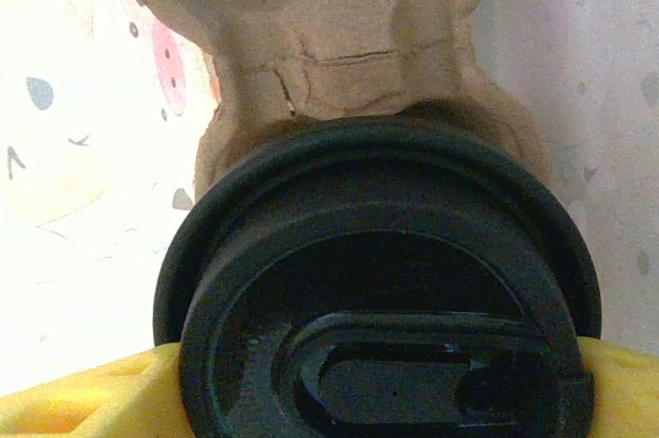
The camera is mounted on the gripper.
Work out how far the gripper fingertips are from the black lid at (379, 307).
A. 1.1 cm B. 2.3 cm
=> B.
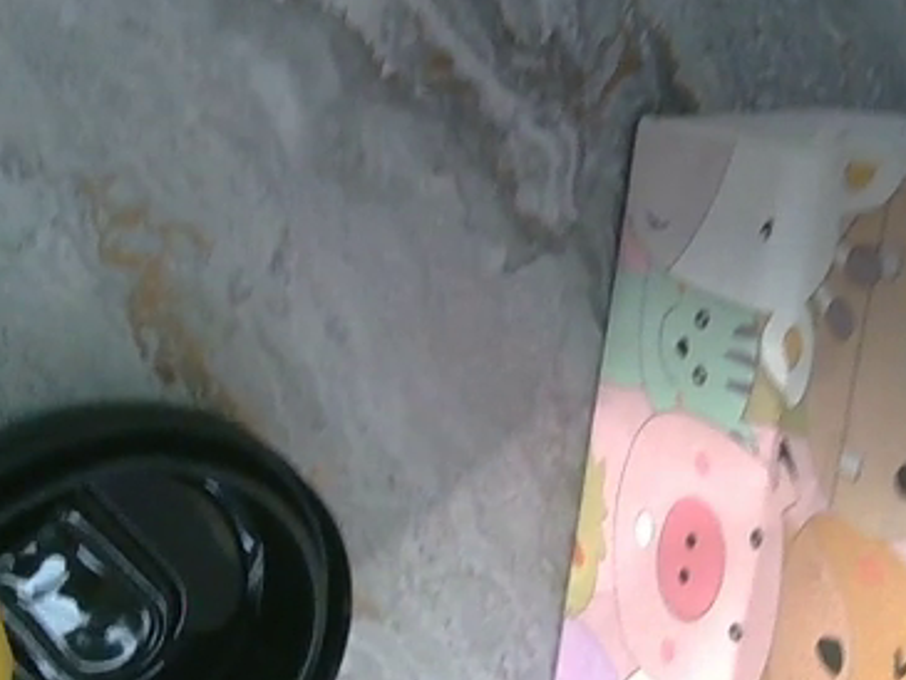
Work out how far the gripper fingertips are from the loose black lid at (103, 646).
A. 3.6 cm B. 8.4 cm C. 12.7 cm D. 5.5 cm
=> C.
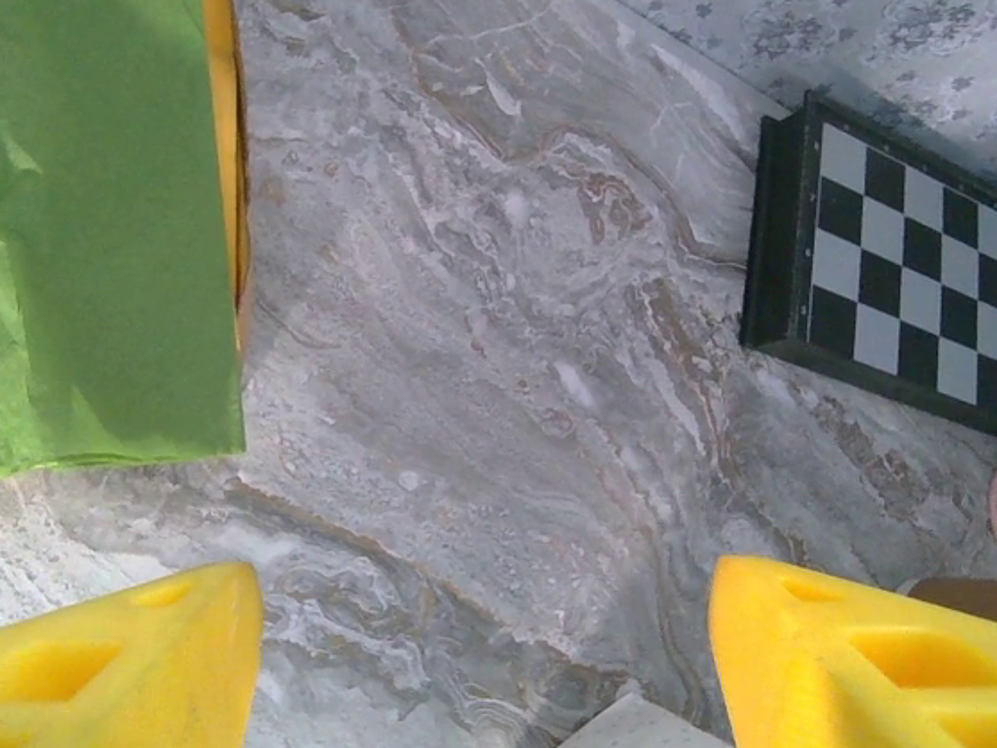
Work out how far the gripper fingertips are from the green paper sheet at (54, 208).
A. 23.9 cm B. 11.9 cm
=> A.
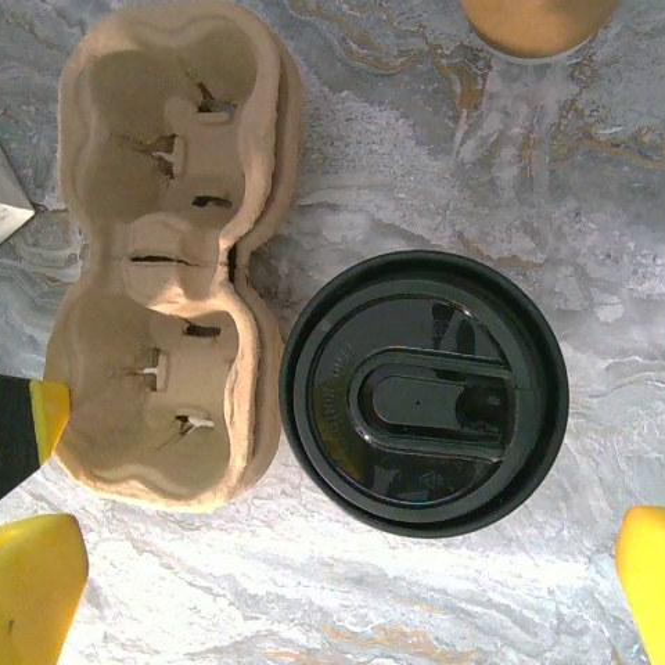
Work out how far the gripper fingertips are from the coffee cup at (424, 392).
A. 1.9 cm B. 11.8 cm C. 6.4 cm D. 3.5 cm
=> C.
